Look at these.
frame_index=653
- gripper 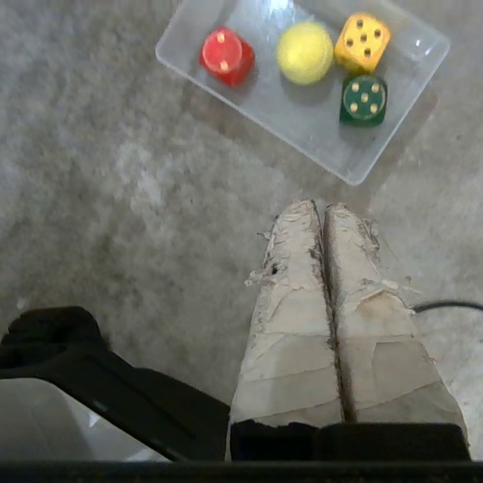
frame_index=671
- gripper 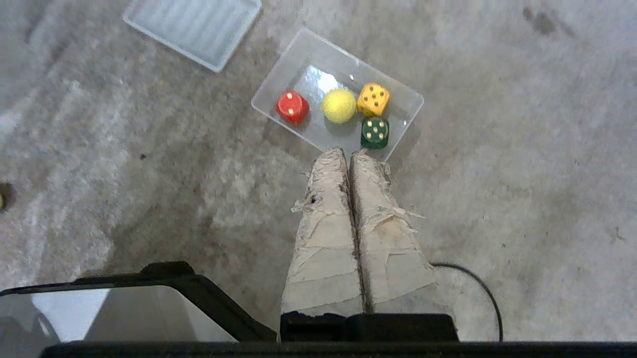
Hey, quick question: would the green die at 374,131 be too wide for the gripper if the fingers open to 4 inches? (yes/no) No.
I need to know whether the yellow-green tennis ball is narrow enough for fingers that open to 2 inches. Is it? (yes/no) No.
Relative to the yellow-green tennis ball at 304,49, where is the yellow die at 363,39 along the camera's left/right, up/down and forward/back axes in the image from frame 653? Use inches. 2.6 inches right; 0.5 inches up; 0.1 inches forward.
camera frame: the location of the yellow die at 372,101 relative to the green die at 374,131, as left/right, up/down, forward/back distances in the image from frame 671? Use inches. 0.1 inches left; 2.2 inches up; 0.4 inches forward.
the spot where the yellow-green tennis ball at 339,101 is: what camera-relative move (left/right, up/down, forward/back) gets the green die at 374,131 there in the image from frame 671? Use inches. 2.5 inches left; 2.2 inches up; 0.4 inches forward.
